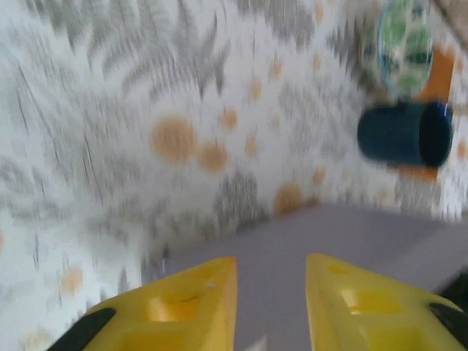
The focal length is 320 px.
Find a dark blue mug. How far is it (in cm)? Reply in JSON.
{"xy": [404, 134], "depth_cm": 36.8}
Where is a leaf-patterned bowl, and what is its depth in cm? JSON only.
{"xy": [396, 54], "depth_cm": 44.1}
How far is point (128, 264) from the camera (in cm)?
26.0
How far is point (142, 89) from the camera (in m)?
0.259
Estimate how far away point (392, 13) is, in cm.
40.4
